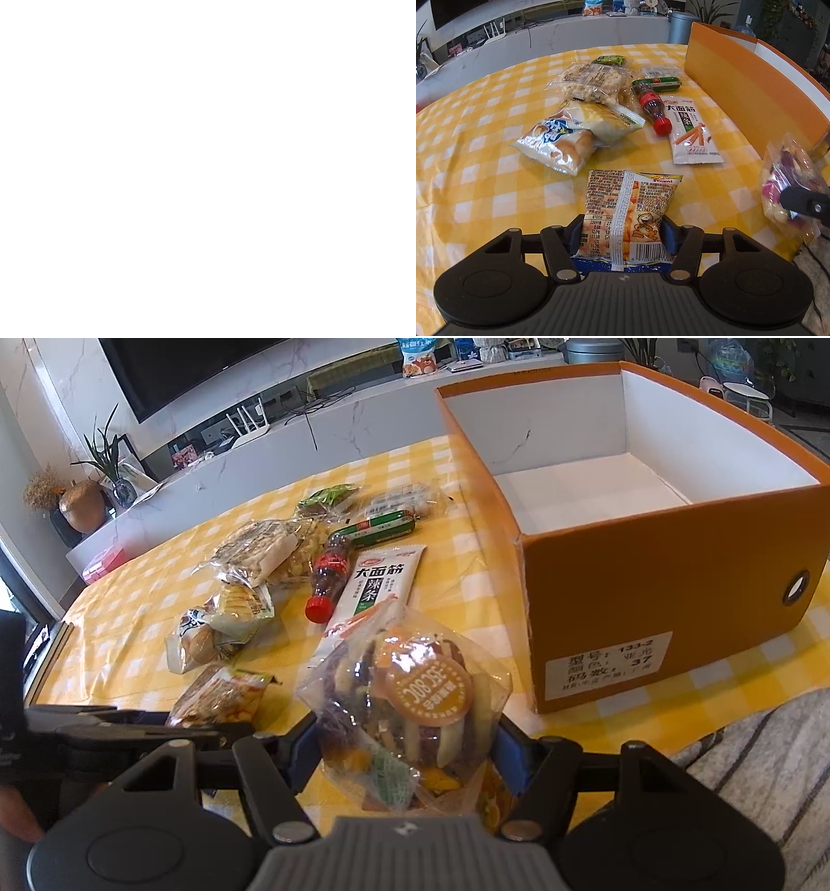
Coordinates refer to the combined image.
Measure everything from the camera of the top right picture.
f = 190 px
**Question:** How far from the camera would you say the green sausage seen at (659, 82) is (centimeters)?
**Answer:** approx. 27.4 cm

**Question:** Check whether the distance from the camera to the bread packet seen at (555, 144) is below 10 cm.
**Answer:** no

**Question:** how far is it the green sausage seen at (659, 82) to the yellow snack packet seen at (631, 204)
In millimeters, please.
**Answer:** approx. 222 mm

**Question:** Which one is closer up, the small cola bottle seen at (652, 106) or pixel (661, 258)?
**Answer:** pixel (661, 258)

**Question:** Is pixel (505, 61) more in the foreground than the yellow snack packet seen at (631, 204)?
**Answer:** no

